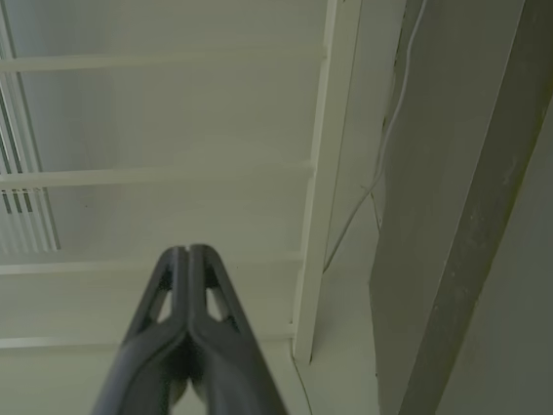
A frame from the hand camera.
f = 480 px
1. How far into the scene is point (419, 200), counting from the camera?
0.892 meters
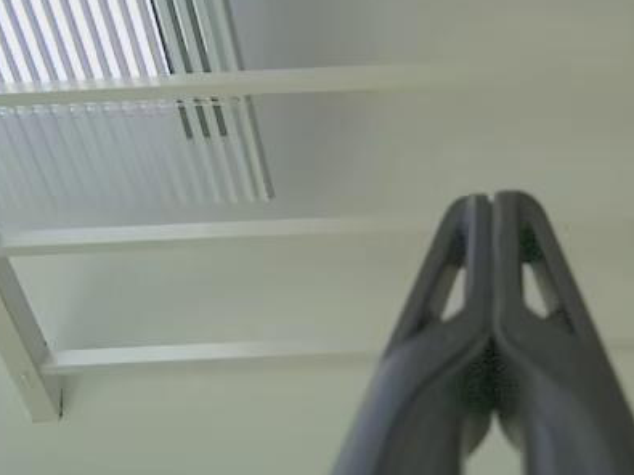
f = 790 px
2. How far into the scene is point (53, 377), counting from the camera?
1.182 meters
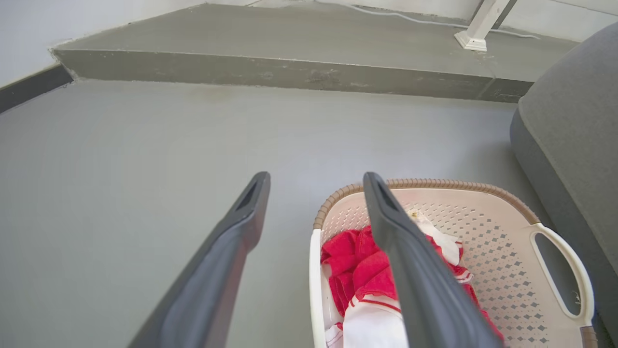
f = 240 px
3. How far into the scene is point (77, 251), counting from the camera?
0.325 meters
